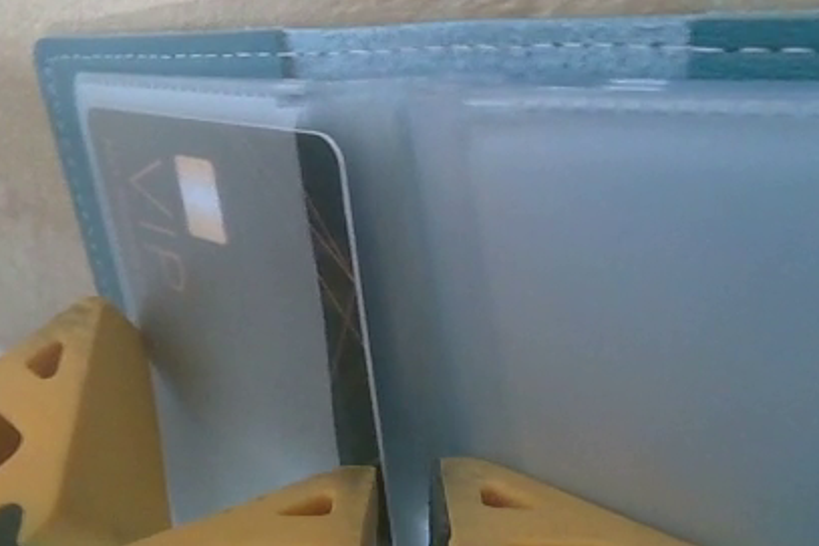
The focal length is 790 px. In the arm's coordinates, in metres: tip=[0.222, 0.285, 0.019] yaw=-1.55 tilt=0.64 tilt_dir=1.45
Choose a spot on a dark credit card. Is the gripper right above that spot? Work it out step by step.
Dark credit card: pixel (335, 317)
Going straight down, the gripper lands at: (424, 482)
Offset right in the image ≈ -0.014 m
Offset up in the image ≈ 0.018 m
Image right, in the arm's axes = (cos(yaw), sin(yaw)) = (cos(-1.55), sin(-1.55)) = (0.021, -1.000)
Image up, in the arm's axes = (-sin(yaw), cos(yaw)) = (1.000, 0.021)
Move = offset right × image right + offset up × image up = -0.014 × (0.021, -1.000) + 0.018 × (1.000, 0.021) = (0.018, 0.014) m
Goal = tip + move = (0.222, 0.285) + (0.018, 0.014) = (0.240, 0.299) m
Length of the move = √(0.018² + 0.014²) = 0.023 m
Lined up (within 0.02 m)? 0.023 ≥ 0.02, so no
